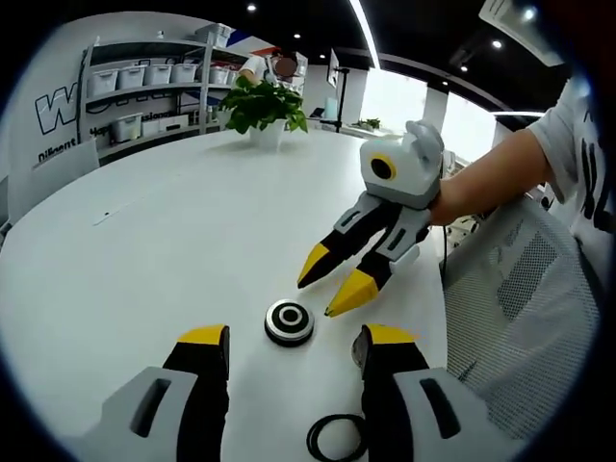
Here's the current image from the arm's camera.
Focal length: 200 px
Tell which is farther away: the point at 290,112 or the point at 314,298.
The point at 290,112
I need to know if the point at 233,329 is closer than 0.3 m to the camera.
Yep
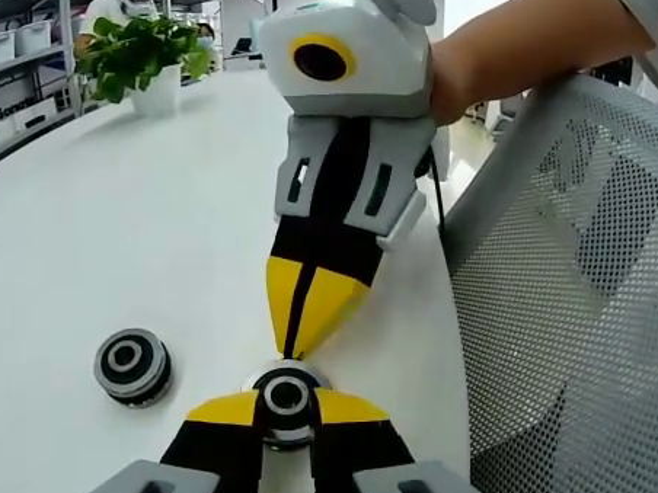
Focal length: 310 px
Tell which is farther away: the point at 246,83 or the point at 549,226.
The point at 246,83
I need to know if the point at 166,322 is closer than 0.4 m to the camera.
Yep
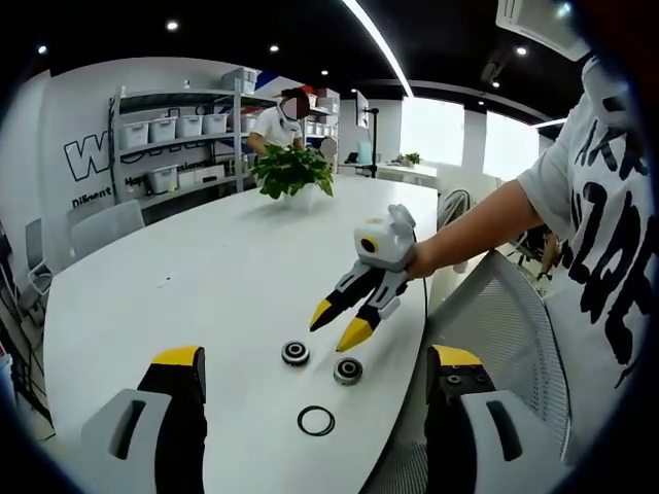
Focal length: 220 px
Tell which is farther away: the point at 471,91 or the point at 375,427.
The point at 471,91
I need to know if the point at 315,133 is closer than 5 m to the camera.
Yep
